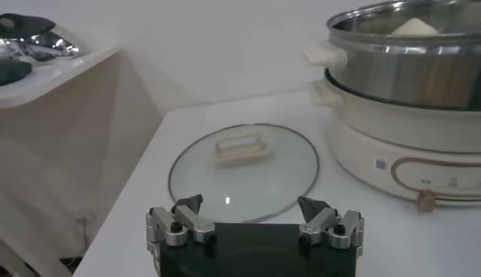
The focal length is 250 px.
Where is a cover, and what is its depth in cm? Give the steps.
Position in the image: (244, 172)
Edge pixels: (168, 178), (317, 167)
Size in pixels = √((317 - 168)² + (178 - 167)²) = 149 px
Real size ≈ 27.0 cm
Distance = focal length · real size / size in pixels = 250 · 27.0 / 149 = 45.3 cm
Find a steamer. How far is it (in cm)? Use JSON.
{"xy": [409, 114], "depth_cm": 27.3}
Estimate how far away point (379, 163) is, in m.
0.334
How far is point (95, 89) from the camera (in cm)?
72.0
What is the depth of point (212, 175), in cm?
45.5
